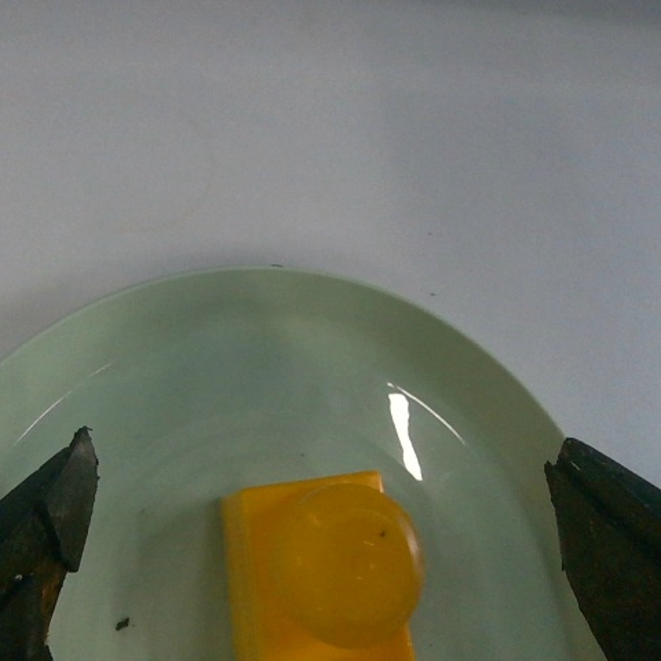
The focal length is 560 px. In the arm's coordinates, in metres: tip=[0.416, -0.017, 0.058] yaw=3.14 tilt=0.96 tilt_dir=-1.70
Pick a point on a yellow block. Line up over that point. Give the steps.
Yellow block: pixel (328, 565)
Spot straight below the gripper: (317, 469)
Gap right in the picture ≈ 0.000 m
Gap up in the picture ≈ -0.017 m
Picture right, in the arm's axes = (cos(yaw), sin(yaw)) = (cos(3.14), sin(3.14)) = (-1.000, 0.002)
Picture up, in the arm's axes = (-sin(yaw), cos(yaw)) = (-0.002, -1.000)
Move = gap right · picture right + gap up · picture up = 0.000 · (-1.000, 0.002) + (-0.017) · (-0.002, -1.000) = (0.000, 0.017) m
New position = tip + move = (0.416, -0.017) + (0.000, 0.017) = (0.416, 0.000) m
Length of the move = √(0.000² + 0.017²) = 0.017 m
Lined up already (within 0.02 m)? 0.017 < 0.02, so yes
